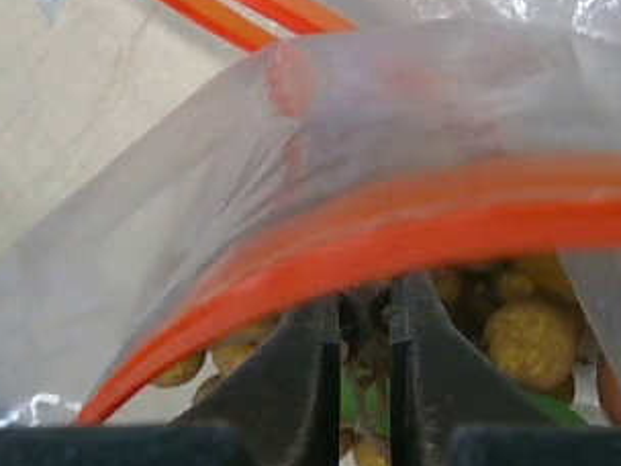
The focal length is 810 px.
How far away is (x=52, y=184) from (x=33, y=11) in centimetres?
8.0

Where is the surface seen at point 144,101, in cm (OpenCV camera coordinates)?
(-7.1, -5.7, 34.8)

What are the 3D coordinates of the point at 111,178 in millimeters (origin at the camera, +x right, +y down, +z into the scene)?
(-87, -24, 361)

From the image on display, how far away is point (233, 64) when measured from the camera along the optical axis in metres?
0.325

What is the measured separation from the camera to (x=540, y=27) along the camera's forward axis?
266mm

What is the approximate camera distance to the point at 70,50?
1.194 feet

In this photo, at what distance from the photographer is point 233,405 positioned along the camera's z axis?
8.5cm

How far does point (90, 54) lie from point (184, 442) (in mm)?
348

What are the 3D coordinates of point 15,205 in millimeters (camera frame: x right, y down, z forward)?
(-140, -14, 391)

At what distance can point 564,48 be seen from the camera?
261mm

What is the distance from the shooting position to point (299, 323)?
11.1 centimetres

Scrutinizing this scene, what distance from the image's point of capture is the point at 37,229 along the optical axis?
38.6 centimetres

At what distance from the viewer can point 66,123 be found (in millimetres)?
370

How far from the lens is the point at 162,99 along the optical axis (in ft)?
1.127
